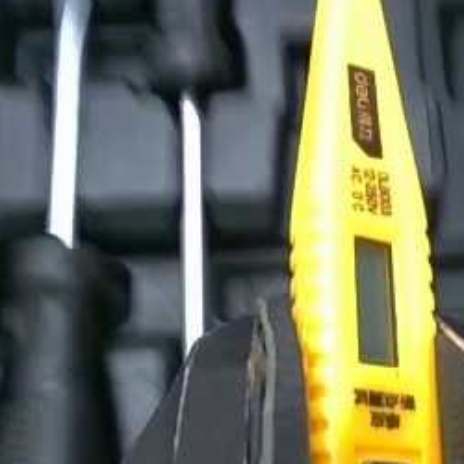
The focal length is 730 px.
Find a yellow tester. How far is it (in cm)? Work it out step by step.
Pixel: (370, 338)
Endpoints: (293, 315), (432, 307)
Size in pixels = √((432 - 293)² + (315 - 307)²) = 139 px
Real size ≈ 1.7 cm
Depth = focal length × real size / size in pixels = 730 × 1.7 / 139 = 8.9 cm
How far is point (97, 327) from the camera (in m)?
0.132
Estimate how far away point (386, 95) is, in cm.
10.0
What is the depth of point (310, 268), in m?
0.086
